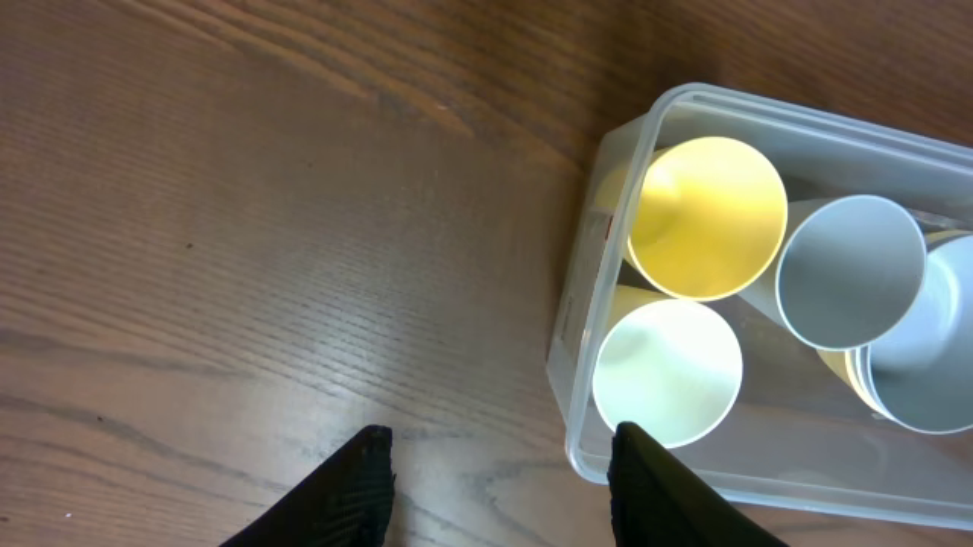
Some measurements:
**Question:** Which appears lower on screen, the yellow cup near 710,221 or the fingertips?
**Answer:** The fingertips

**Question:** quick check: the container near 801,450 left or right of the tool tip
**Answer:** Right

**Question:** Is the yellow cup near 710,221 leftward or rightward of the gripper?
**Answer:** Right

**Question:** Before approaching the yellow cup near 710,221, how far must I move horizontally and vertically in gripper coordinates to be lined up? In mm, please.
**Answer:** 122 mm right and 21 mm down

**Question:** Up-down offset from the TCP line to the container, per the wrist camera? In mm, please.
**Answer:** 203 mm down

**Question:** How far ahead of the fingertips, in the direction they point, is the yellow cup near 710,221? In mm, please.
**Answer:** 188 mm

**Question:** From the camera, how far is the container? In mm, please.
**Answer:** 361 mm

